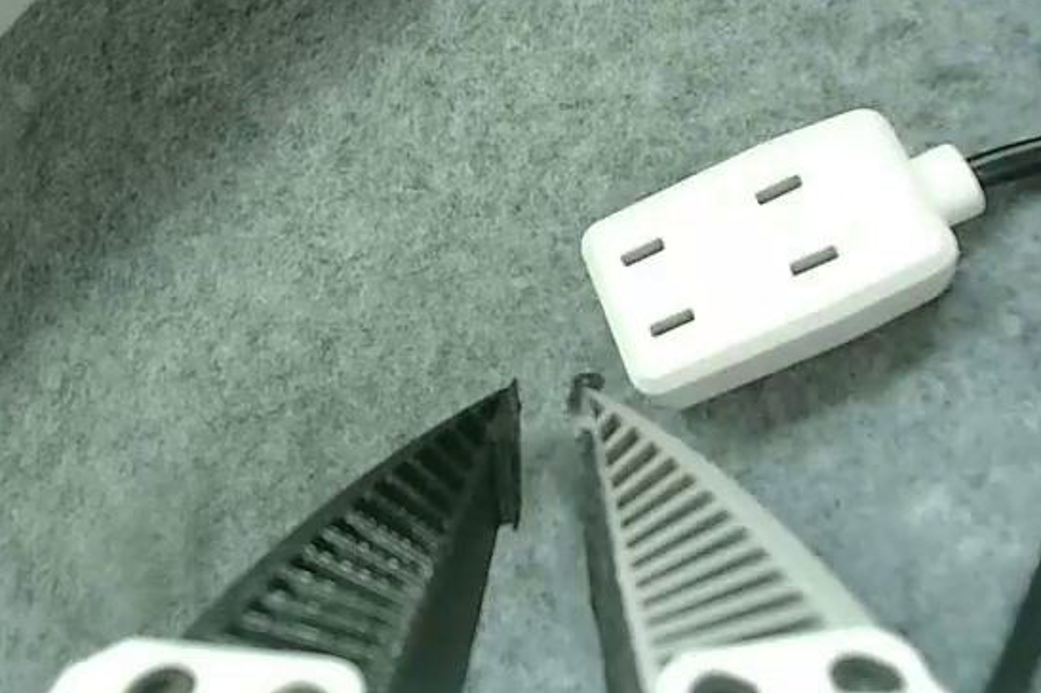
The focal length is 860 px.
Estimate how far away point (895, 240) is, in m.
0.118
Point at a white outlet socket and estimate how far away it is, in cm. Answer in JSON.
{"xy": [773, 254], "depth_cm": 12.3}
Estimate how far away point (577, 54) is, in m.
0.169
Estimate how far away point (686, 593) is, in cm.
8.9
